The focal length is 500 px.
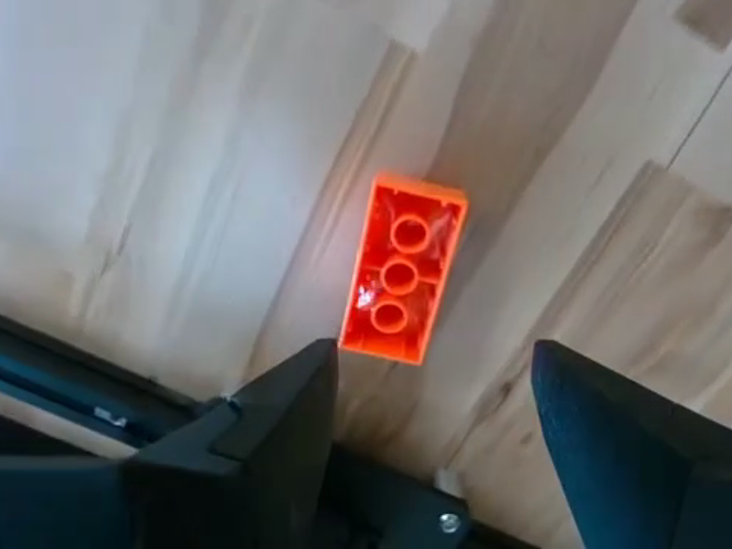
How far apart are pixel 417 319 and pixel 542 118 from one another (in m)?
0.084

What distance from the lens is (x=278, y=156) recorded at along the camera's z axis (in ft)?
0.606

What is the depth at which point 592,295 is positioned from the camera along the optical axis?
0.192 metres

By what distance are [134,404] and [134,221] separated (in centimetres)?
7.8

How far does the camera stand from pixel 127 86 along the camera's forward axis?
0.181 meters

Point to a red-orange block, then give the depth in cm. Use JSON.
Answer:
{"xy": [403, 272], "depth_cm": 17.6}

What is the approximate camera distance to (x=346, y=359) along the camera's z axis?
214 millimetres

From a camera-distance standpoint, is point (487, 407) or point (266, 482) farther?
point (487, 407)

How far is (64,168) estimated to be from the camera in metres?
0.195

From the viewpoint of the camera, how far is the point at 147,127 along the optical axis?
18.6 centimetres

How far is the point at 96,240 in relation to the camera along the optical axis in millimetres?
205

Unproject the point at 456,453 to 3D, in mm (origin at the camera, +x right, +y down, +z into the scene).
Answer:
(43, 84, 228)

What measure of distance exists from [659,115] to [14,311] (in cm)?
27.0

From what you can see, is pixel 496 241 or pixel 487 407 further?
pixel 487 407

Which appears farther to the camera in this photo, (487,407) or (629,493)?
(487,407)

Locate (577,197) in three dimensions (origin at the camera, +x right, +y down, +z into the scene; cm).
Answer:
(7.9, -2.9, 17.9)

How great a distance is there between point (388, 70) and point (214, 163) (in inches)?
2.86

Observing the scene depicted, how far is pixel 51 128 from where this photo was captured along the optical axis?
0.623 ft
